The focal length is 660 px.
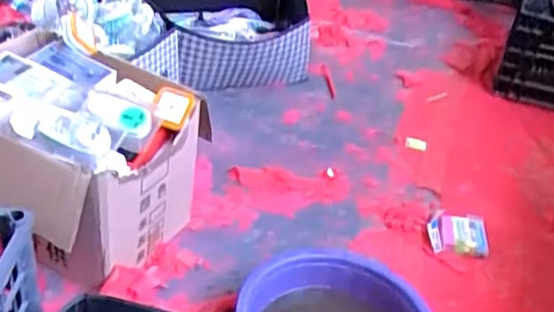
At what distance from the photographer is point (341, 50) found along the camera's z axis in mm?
2129

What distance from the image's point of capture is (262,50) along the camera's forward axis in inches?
66.85

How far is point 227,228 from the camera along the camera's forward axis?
1277 millimetres

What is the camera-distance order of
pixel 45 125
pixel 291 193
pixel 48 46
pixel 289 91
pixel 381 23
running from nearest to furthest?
pixel 45 125
pixel 48 46
pixel 291 193
pixel 289 91
pixel 381 23

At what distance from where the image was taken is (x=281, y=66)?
1719 mm

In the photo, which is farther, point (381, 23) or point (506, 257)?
point (381, 23)

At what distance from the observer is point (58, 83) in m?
1.16

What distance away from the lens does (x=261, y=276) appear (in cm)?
102.0

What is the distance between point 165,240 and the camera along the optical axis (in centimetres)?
121.8

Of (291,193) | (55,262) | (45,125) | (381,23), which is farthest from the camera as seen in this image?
(381,23)

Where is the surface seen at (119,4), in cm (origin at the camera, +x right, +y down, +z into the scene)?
(-36.3, -34.9, 151.6)

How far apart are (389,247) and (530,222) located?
327 millimetres

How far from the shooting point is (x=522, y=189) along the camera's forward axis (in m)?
1.53

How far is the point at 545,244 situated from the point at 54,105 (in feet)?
3.22

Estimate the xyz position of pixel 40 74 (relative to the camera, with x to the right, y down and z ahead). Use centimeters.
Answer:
(-40.7, -14.0, 111.8)

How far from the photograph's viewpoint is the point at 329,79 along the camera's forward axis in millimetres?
1808

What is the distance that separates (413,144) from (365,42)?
57.4 cm

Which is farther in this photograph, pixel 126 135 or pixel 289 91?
pixel 289 91

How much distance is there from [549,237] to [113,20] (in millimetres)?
1049

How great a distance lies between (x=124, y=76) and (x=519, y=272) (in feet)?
2.74

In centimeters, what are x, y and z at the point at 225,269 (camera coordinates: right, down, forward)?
(-9.4, 20.7, 120.1)

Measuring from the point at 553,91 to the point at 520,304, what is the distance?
2.280 feet

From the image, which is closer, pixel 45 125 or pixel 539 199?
pixel 45 125
